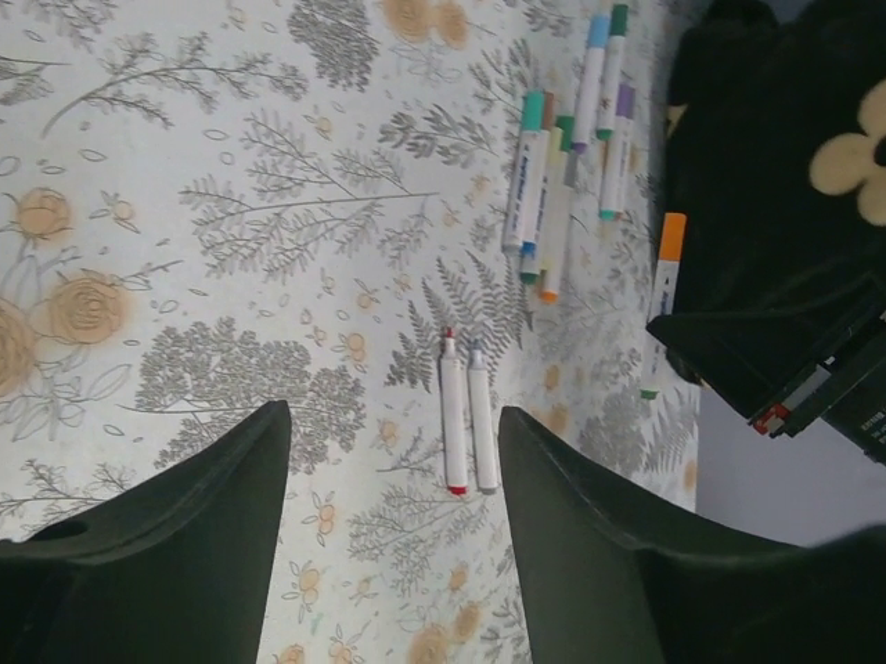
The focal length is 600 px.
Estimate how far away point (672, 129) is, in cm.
59.6
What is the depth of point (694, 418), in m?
0.720
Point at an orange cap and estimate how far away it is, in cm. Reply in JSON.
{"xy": [673, 220], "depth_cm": 38.1}
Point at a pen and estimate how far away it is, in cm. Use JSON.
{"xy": [449, 363], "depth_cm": 38.3}
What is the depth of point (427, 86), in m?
0.363
